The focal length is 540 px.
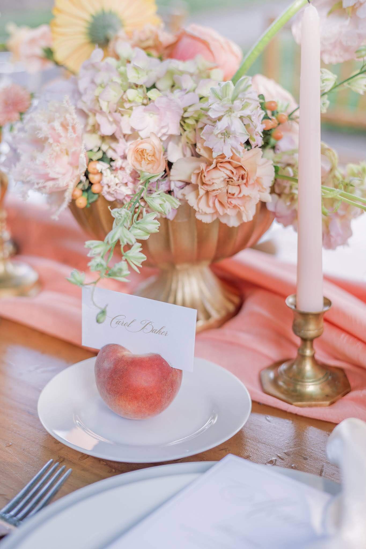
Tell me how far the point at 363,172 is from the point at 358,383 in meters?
0.24

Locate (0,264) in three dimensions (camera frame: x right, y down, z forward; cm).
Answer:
(-31, -2, 91)

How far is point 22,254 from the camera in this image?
1.05m

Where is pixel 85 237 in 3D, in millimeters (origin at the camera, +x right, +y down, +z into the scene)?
(-182, -69, 1009)

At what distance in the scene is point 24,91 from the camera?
0.79 m

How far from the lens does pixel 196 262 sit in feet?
2.30

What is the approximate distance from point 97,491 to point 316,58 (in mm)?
429

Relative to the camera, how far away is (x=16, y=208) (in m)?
1.10

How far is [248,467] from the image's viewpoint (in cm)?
39

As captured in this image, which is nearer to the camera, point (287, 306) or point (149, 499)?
point (149, 499)

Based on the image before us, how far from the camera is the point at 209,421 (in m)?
0.51

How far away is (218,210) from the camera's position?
563 mm

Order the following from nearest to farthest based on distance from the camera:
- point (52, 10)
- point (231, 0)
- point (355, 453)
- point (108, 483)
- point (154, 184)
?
1. point (355, 453)
2. point (108, 483)
3. point (154, 184)
4. point (52, 10)
5. point (231, 0)

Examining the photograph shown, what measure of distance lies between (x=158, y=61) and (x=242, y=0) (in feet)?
27.1

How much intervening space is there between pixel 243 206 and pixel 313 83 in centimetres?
14

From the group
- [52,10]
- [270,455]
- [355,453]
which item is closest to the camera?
[355,453]

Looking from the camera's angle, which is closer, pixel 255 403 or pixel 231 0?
pixel 255 403

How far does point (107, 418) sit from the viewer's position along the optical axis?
1.71ft

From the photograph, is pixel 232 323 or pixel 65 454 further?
pixel 232 323

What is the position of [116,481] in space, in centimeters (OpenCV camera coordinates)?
(-5, 16, 42)

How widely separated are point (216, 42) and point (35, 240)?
0.55 metres

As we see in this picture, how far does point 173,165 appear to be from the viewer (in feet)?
1.85

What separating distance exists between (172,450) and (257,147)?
31 centimetres
